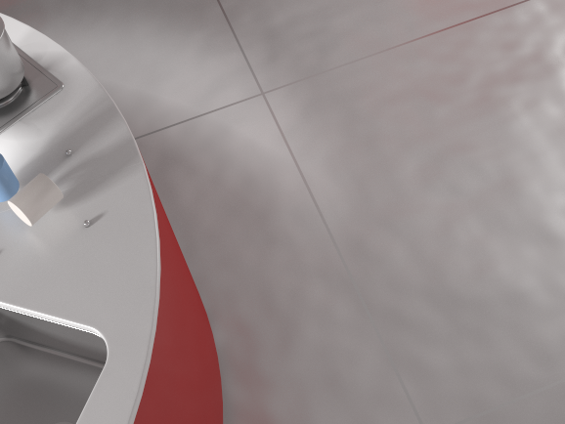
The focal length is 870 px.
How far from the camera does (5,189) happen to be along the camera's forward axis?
2071 mm

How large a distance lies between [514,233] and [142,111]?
152 cm

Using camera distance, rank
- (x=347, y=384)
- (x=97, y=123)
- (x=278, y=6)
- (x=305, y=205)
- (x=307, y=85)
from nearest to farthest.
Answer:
(x=97, y=123)
(x=347, y=384)
(x=305, y=205)
(x=307, y=85)
(x=278, y=6)

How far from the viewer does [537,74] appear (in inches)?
130

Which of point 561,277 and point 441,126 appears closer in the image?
point 561,277

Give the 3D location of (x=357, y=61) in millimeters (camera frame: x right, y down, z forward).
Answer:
(301, -607, 3455)

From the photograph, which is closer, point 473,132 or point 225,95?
point 473,132

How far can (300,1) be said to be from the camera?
3.70 m

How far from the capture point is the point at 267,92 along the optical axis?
11.2 ft

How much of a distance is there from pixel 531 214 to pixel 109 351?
5.42 feet

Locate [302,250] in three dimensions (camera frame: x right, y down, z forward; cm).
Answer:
(7, 13, 298)

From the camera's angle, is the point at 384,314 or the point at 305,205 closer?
the point at 384,314

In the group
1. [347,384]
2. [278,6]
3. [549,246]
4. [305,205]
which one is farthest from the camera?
[278,6]

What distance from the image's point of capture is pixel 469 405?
2594 millimetres

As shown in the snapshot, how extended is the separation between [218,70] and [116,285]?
175 cm

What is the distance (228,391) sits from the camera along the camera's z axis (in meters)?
2.72

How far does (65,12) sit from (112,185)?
6.63 feet

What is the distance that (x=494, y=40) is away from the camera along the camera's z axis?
3.42 m

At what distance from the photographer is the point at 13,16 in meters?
3.90

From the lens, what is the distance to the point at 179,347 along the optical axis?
209cm

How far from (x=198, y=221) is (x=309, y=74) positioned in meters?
0.79

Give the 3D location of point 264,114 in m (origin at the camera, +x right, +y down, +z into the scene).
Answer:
(-0.07, -0.38, 3.35)

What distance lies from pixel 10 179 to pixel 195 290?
0.72m
